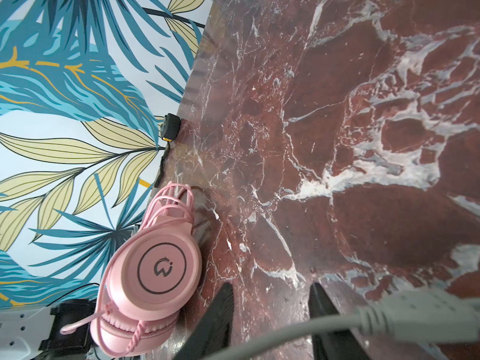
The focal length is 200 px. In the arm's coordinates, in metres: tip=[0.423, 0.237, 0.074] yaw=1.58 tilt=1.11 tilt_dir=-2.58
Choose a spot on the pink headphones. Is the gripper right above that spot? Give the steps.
Pink headphones: at (160, 267)
Going straight down, the gripper lands at: (334, 284)
Offset right in the picture ≈ -0.194 m
Offset up in the picture ≈ 0.010 m
Picture right, in the arm's axes = (cos(yaw), sin(yaw)) = (cos(1.58), sin(1.58)) = (-0.009, 1.000)
Picture up, in the arm's axes = (-sin(yaw), cos(yaw)) = (-1.000, -0.009)
Move = offset right · picture right + offset up · picture up = -0.194 · (-0.009, 1.000) + 0.010 · (-1.000, -0.009) = (-0.008, -0.194) m
Goal = tip + move = (0.423, 0.237) + (-0.008, -0.194) = (0.415, 0.043) m
Distance to move = √((-0.008)² + (-0.194)²) = 0.194 m
Lined up (within 0.02 m)? 0.194 ≥ 0.02, so no
